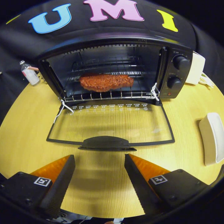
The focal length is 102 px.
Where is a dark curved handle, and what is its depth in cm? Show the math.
Location: (107, 143)
Edge pixels: (81, 143), (129, 143)
Apparent span = 129 - 81 = 48 px
True span ~ 10.7 cm
Depth = focal length * true span / apparent span = 102 * 10.7 / 48 = 22.7 cm
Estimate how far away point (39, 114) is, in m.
0.338
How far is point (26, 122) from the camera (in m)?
0.341
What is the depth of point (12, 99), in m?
0.731
